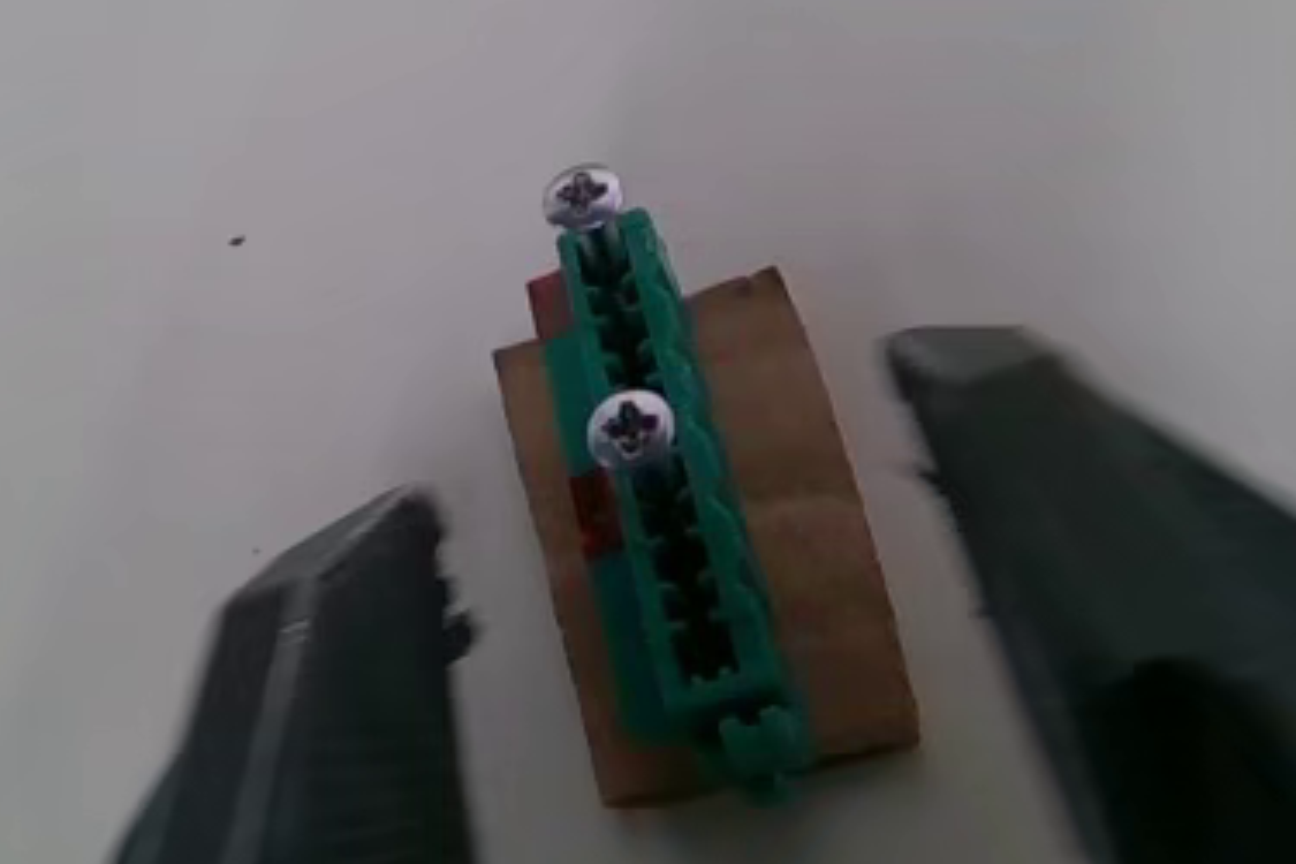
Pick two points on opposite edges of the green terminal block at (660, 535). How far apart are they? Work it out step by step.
True size ≈ 4.4 cm
Opposite edges: (570, 231), (734, 781)
Apparent size = sqrt((734 - 570)^2 + (781 - 231)^2) = 574 px
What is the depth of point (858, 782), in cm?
10.1
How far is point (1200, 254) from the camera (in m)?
0.112
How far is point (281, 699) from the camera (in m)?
0.080
